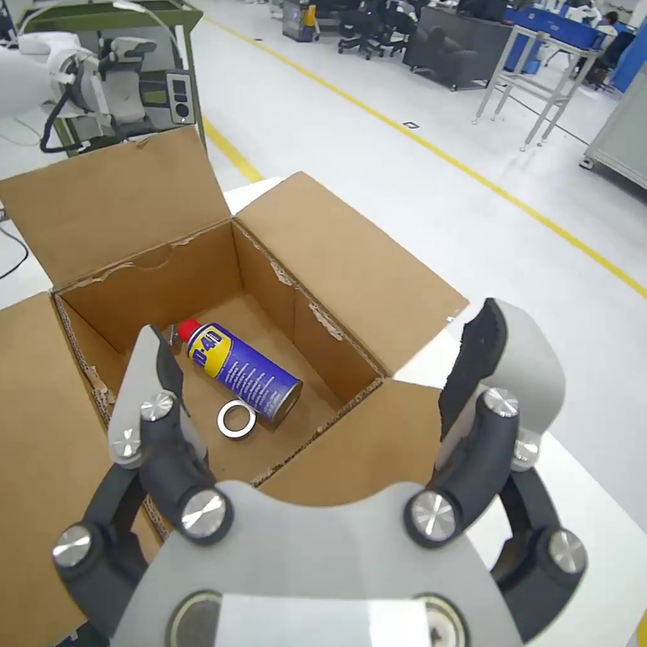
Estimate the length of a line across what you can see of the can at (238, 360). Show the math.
Physical span ≈ 6.3 cm
Edges: (222, 385), (250, 345)
Apparent span = √((250 - 222)² + (385 - 345)²) = 49 px
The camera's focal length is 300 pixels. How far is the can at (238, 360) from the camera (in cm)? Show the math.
Distance = focal length · physical span / apparent span = 300 · 6.3 / 49 = 38.6 cm
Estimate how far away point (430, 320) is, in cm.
32.0
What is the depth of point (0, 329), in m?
0.295
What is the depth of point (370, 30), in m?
3.333
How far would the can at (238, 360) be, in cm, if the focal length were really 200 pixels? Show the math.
Distance = focal length · physical span / apparent span = 200 · 6.3 / 49 = 25.7 cm
